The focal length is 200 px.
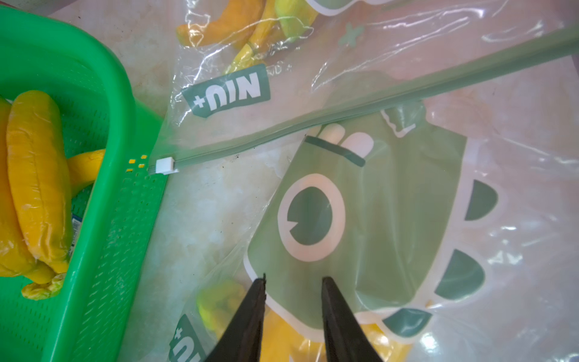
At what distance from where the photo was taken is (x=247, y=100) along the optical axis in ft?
0.504

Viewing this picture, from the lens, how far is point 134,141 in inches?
5.43

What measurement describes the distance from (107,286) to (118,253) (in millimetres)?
26

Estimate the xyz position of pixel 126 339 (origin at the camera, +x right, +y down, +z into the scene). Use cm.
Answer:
(-18.8, 17.5, 23.3)

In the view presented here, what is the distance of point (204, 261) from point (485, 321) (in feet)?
0.912

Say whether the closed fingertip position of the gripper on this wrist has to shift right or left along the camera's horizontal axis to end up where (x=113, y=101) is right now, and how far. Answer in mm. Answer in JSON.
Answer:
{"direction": "left", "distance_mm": 113}

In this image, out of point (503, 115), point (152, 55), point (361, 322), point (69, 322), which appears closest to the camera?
point (361, 322)

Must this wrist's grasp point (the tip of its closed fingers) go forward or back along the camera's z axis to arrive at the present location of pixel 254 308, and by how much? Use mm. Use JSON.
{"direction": "back", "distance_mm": 21}

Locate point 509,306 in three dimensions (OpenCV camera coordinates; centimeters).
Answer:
(19.8, 10.9, 18.2)

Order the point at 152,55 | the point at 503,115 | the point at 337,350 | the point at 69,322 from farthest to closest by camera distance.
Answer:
the point at 152,55
the point at 503,115
the point at 69,322
the point at 337,350

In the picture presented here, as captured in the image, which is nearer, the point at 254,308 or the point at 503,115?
the point at 254,308

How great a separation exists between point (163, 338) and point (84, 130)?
0.791ft

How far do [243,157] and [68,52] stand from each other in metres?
0.143

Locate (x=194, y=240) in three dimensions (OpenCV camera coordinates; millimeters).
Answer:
(-105, 66, 224)

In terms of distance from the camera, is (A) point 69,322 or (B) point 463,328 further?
(B) point 463,328

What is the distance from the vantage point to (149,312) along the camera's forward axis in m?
0.231

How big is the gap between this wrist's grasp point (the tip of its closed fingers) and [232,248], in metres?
0.140

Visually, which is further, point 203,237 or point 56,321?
point 203,237

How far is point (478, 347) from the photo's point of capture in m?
0.187

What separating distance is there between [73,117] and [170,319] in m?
0.246

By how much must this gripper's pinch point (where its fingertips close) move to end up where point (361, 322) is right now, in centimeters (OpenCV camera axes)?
(4.0, 2.6, 1.9)

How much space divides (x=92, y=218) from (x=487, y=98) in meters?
0.329

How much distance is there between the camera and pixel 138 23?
234 mm

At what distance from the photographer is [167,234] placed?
228 mm

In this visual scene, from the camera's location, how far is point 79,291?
13.6 cm

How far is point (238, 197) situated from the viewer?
0.716 ft

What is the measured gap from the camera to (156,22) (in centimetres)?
23.1
